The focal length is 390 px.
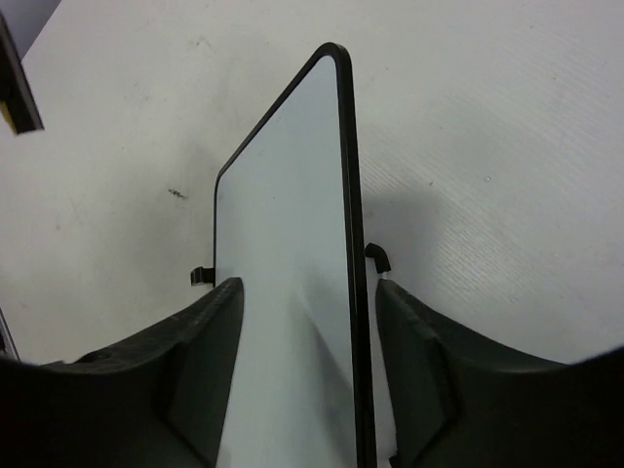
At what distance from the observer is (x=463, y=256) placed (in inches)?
10.43

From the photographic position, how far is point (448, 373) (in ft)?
0.227

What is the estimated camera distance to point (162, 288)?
1.235 ft

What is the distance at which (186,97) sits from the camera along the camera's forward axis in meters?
0.407

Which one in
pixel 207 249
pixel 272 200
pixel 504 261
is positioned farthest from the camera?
pixel 207 249

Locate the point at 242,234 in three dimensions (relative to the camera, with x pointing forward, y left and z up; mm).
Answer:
(271, 48, -1)

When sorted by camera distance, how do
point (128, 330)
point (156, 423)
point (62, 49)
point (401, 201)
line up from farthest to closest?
point (62, 49)
point (128, 330)
point (401, 201)
point (156, 423)

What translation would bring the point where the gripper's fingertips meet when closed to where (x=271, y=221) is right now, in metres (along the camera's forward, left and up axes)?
(0.074, 0.019, 0.025)

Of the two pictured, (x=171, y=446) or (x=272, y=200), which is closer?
(x=171, y=446)

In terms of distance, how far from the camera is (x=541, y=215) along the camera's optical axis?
0.249 metres

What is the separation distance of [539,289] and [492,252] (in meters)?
0.036

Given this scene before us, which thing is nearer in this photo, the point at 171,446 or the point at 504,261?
the point at 171,446

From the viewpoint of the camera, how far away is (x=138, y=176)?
1.371ft

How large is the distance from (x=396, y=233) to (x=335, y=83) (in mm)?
150

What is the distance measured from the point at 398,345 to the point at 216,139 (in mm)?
320

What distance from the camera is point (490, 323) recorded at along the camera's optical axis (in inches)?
9.86

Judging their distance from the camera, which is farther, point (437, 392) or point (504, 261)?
point (504, 261)

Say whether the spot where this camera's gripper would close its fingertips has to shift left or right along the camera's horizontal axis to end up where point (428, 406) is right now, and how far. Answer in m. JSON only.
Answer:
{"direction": "right", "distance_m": 0.028}

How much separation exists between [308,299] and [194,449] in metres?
0.094

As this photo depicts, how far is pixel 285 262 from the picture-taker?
203 mm

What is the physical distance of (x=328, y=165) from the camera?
16.5cm

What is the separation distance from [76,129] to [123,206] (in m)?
0.150

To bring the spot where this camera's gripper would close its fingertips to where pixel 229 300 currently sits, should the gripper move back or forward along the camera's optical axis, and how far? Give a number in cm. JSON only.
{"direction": "back", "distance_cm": 2.5}

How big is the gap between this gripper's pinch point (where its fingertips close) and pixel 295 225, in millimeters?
48

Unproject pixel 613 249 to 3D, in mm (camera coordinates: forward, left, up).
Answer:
(229, -184, -10)

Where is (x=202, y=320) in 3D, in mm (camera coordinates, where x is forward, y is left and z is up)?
(98, 27, -22)

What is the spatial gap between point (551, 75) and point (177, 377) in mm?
299
